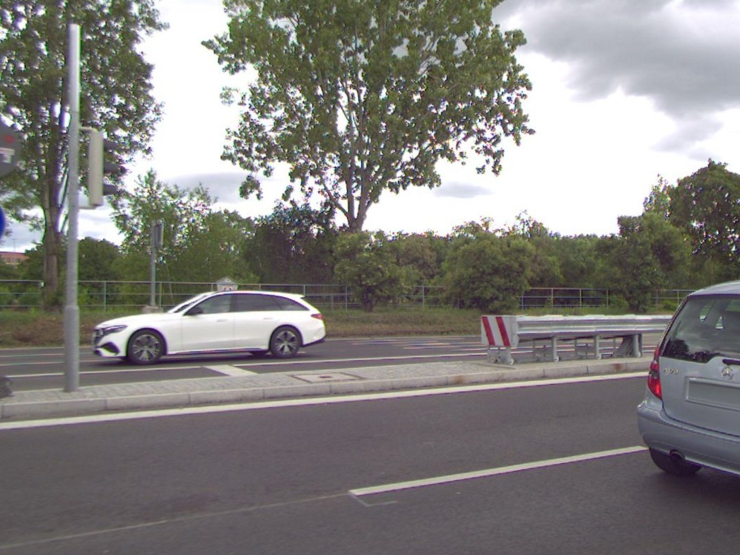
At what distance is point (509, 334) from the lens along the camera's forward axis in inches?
440

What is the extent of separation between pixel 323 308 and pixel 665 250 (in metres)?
27.3

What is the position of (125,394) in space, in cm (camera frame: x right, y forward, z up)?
(-276, 804, -127)

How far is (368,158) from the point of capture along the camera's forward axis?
29.5 metres

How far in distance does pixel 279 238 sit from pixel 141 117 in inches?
522

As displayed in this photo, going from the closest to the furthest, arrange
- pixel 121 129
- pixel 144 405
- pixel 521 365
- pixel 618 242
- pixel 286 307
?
pixel 144 405, pixel 521 365, pixel 286 307, pixel 121 129, pixel 618 242

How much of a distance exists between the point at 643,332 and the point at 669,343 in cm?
23

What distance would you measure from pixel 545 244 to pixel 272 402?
42.9 meters

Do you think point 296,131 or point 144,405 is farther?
point 296,131

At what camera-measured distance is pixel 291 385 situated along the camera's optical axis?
898cm

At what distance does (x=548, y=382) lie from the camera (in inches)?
384

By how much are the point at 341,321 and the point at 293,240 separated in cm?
2535

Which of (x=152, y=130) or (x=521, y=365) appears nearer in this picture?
(x=521, y=365)

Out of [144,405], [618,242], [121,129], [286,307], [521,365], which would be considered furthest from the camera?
[618,242]

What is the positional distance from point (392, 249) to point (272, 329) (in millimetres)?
15637

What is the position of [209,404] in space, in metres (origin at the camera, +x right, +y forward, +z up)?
(-1.81, 7.98, -1.38)

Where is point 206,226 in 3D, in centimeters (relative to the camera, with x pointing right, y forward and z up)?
(-879, 3818, 265)

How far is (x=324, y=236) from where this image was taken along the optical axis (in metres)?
37.8

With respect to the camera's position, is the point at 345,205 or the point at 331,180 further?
the point at 331,180

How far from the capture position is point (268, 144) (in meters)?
34.1

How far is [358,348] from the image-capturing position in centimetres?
1675

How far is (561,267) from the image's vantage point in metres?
46.5

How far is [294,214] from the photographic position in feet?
128
